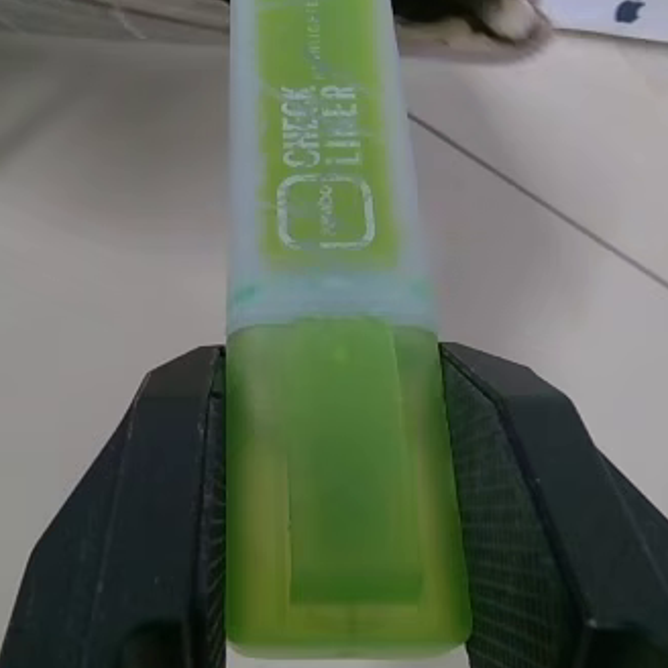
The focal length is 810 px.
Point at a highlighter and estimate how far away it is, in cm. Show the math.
Location: (332, 300)
Endpoints: (229, 288), (431, 286)
Size in the image = sqrt((431 - 229)^2 + (288 - 286)^2) = 202 px
True size ≈ 2.4 cm
Depth = focal length * true size / size in the image = 810 * 2.4 / 202 = 9.6 cm
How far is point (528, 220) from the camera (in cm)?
25.2
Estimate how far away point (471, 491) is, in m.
0.077
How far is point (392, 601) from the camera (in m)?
0.076
